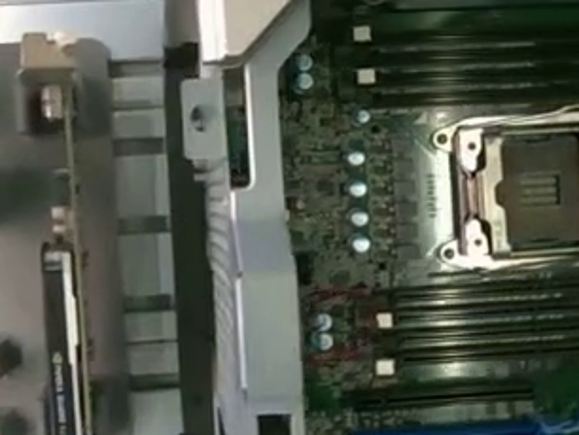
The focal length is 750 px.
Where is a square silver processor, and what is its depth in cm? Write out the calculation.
Pixel: (538, 178)
Edge pixels: (533, 116), (541, 263)
Size in pixels = √((541 − 533)² + (263 − 116)²) = 147 px
Real size ≈ 7.2 cm
Distance = focal length × real size ÷ size in pixels = 750 × 7.2 ÷ 147 = 36.7 cm
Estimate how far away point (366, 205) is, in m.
0.362
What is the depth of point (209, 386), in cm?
36.2
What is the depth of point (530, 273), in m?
0.362
